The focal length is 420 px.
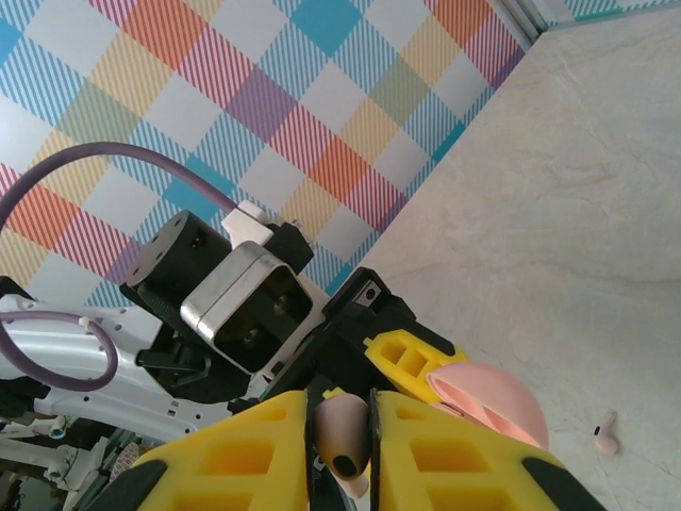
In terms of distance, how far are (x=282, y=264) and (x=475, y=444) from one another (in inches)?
4.17

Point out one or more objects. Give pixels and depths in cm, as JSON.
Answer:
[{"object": "pale pink earbud", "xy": [342, 447], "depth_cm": 7.8}]

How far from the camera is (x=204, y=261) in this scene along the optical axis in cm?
24.3

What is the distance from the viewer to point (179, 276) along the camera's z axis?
0.236 metres

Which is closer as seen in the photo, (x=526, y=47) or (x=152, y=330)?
(x=152, y=330)

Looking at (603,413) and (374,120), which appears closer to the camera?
(603,413)

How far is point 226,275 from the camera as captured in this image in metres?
0.160

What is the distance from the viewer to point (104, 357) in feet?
1.095

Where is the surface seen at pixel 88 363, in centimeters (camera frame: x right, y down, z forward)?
(-20.4, 8.8, 34.3)

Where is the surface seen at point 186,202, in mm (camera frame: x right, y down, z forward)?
(-249, -91, 698)

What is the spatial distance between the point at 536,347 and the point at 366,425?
1.261 ft

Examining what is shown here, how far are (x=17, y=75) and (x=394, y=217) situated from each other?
0.636m

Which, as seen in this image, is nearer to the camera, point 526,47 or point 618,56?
point 618,56

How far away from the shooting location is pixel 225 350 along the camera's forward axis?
15.8cm

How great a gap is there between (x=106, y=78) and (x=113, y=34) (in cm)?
6.1

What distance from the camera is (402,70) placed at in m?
0.732

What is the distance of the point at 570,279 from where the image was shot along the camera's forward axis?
0.422m

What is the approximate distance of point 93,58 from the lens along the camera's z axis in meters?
0.595
